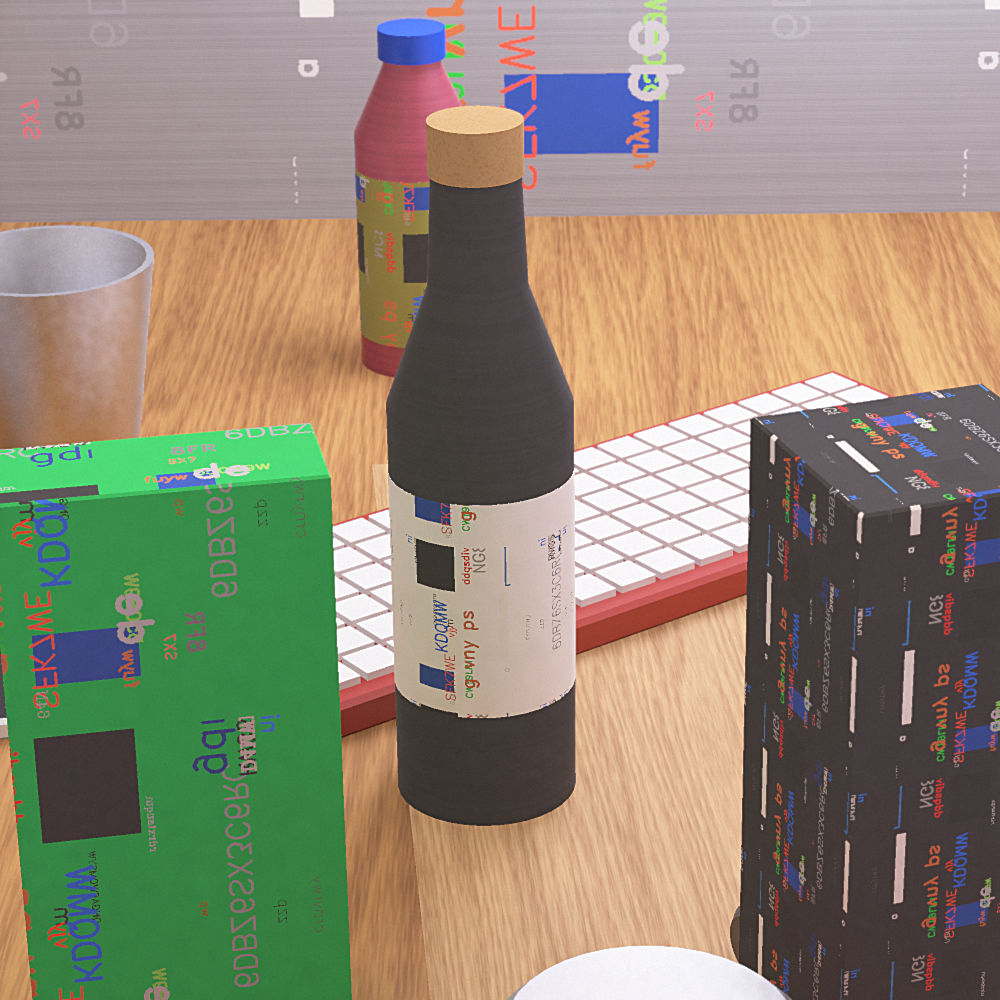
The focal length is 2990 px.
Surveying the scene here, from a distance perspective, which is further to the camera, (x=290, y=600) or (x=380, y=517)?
(x=380, y=517)

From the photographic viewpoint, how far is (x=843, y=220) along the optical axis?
154.4 cm

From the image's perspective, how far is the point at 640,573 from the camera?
3.667ft

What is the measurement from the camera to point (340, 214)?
1558 mm

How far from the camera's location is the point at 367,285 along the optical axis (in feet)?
4.41

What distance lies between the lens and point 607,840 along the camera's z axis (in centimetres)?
97.2

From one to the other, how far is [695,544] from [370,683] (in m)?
0.16

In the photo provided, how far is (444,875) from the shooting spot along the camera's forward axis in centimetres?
95.4

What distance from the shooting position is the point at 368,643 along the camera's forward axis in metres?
1.07

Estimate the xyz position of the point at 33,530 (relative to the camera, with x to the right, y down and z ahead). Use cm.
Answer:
(-12.3, 0.8, 79.0)

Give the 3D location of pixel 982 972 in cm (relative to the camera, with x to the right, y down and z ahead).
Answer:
(12.5, 12.3, 77.7)

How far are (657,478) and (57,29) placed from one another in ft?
1.59

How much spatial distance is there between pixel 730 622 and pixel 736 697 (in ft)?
0.20

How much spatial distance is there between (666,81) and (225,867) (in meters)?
0.77

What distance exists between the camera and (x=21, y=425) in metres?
1.20

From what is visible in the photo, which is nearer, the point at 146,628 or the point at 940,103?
the point at 146,628

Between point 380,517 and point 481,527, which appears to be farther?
point 380,517

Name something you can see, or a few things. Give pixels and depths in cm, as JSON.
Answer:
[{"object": "bottle", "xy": [481, 503], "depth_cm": 93.5}]
